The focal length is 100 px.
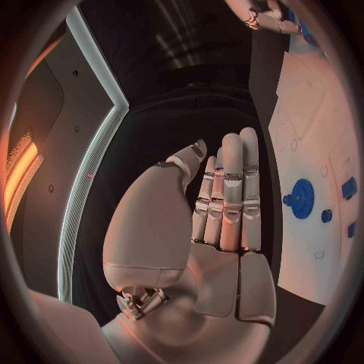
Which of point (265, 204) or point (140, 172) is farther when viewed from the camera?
point (140, 172)

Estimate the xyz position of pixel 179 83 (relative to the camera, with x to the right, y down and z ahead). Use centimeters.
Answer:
(-4.3, -85.2, 90.1)

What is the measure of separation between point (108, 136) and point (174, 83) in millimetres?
980

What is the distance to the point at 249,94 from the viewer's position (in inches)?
24.85

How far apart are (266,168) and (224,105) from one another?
0.467 metres

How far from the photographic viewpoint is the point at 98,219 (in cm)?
74.5

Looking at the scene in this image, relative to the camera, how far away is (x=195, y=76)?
0.812m

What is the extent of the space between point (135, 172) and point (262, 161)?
83.4 centimetres

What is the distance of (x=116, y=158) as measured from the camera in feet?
2.968

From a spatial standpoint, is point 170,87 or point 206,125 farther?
point 170,87

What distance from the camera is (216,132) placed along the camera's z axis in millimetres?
594

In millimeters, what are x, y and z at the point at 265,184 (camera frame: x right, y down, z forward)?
(427, 7, 434)

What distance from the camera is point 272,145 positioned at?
254 millimetres

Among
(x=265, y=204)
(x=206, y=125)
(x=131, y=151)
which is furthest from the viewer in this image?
(x=131, y=151)

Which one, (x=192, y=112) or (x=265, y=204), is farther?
(x=192, y=112)

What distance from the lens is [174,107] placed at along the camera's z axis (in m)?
0.821

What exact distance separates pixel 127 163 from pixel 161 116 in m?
0.446

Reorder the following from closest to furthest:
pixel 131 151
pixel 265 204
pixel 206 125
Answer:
pixel 265 204 → pixel 206 125 → pixel 131 151

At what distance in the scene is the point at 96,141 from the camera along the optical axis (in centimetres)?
98.7

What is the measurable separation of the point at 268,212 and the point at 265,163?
8.39 inches

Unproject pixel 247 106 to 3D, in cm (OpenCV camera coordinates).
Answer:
(47.0, -44.9, 58.9)

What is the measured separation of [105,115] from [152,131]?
90.4 cm

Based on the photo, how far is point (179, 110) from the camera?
0.785 metres
